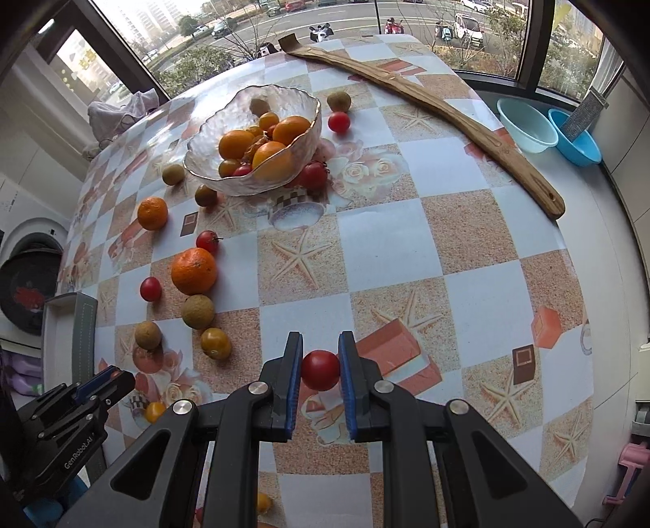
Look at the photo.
<question>What's the length of the vector from the spot at pixel (390, 468) to the spot at pixel (222, 211) in inches? A rough figure will do. Tell me briefly.</question>
<answer>Roughly 9 in in a straight line.</answer>
<question>What's the camera's distance to the spot at pixel (408, 77) in inches? A rough figure will do. Tell me briefly.</question>
<answer>Close to 9 in.</answer>
<question>Please compare the spot at pixel (268, 256) and the spot at pixel (390, 468) and say which is nearer to the camera. Tell me briefly.</question>
<answer>The spot at pixel (390, 468) is closest.</answer>
<question>Between the spot at pixel (330, 131) and the spot at pixel (229, 191), what's closest to the camera? Tell me briefly.</question>
<answer>It looks like the spot at pixel (229, 191) is nearer.</answer>
<question>How far is the spot at pixel (251, 193) from me, looking through this camera in inches? A rough figure will do. Tell me briefly.</question>
<answer>The depth is 7 in.</answer>
<question>Tell me the distance from the camera to the spot at pixel (222, 211). Answer in inches. A rough figure will do. Tell me briefly.</question>
<answer>Roughly 8 in from the viewpoint.</answer>
<question>Now find how far the spot at pixel (229, 191) is from the spot at pixel (408, 77). Answer in inches. A rough figure will do. Tell me briefly.</question>
<answer>Approximately 10 in.</answer>
